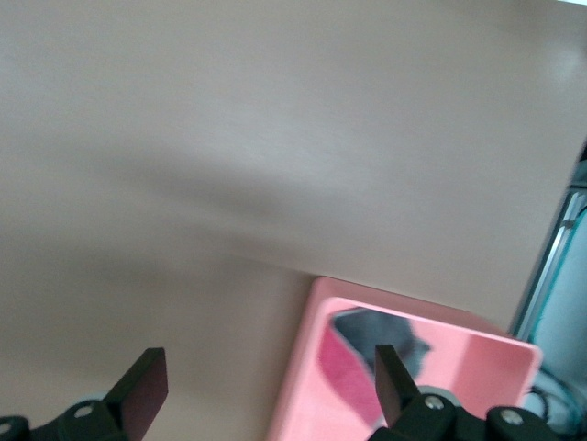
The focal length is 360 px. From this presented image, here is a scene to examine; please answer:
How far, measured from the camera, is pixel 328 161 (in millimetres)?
424

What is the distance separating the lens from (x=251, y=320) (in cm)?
44.6

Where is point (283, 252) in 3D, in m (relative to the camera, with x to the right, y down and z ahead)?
(-0.015, 0.037, 0.436)

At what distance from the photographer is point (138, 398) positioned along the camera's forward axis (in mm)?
122

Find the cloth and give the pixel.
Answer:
(371, 363)

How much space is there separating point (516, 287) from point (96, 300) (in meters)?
0.535

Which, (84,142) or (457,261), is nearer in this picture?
(84,142)

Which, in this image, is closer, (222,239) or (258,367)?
(222,239)

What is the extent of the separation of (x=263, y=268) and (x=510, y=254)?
0.320m

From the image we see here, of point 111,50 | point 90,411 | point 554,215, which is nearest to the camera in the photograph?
point 90,411

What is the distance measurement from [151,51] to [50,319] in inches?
13.23

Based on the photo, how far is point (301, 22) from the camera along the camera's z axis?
398mm

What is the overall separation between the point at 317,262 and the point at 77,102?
0.330m

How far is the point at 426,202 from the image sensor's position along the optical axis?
44.1 cm

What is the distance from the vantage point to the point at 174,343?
1.451ft

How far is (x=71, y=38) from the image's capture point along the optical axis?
1.250 feet

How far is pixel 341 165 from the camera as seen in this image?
426 mm

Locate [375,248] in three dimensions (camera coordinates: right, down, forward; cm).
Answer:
(10.0, 3.3, 44.5)

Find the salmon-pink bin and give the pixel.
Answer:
(303, 386)
